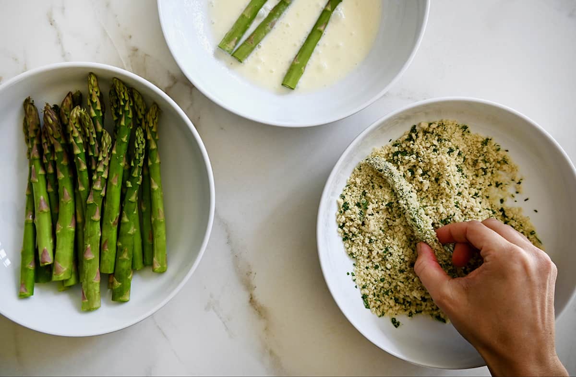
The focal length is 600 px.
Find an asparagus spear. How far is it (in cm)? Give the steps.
Pixel: (115, 172)
Edges: (107, 273), (123, 83)
Size in the image = √((123 − 107)² + (273 − 83)²) = 191 px
Real size ≈ 14.4 cm
Depth = focal length × real size / size in the image = 600 × 14.4 / 191 = 45.2 cm
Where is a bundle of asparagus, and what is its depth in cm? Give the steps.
Pixel: (84, 192)
Edges: (84, 309), (96, 77)
Size in the image = √((96 − 84)² + (309 − 77)²) = 232 px
Real size ≈ 17.6 cm
Depth = focal length × real size / size in the image = 600 × 17.6 / 232 = 45.5 cm
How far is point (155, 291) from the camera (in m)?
0.473
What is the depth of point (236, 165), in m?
0.491
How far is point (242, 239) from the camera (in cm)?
49.7
